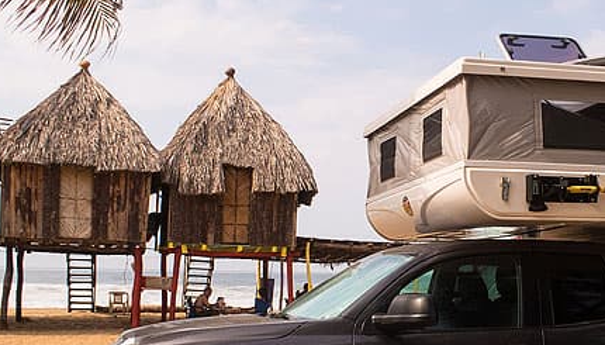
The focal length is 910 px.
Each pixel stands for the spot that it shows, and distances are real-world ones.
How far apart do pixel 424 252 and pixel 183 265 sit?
26017 millimetres

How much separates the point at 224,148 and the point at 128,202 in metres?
2.91

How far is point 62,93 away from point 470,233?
18.8 meters

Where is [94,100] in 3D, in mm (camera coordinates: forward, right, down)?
(23893, -5375, -1850)

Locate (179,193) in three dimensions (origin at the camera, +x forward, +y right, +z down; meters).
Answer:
(24.37, -3.28, 0.57)

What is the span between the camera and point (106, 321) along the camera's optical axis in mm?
27189

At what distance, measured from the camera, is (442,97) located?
607 cm

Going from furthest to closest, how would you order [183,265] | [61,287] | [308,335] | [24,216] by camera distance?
[61,287]
[183,265]
[24,216]
[308,335]

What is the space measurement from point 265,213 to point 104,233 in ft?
14.2

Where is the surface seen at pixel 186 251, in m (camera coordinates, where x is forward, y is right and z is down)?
(24.93, -3.18, 2.17)

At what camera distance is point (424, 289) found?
552 cm

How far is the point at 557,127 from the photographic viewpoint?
5.87 m

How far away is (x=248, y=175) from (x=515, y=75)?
19399 mm

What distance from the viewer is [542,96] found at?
5.86 m

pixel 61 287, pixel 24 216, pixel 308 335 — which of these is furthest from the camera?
pixel 61 287

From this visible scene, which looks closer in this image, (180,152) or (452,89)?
(452,89)

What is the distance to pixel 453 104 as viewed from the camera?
5.84 meters

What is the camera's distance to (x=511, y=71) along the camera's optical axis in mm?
5748

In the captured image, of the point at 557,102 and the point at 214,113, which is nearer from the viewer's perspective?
the point at 557,102

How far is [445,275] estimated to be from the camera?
5.59 meters

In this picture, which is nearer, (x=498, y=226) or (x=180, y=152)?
(x=498, y=226)

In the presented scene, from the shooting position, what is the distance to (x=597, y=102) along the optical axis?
19.5ft

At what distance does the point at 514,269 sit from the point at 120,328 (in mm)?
20690
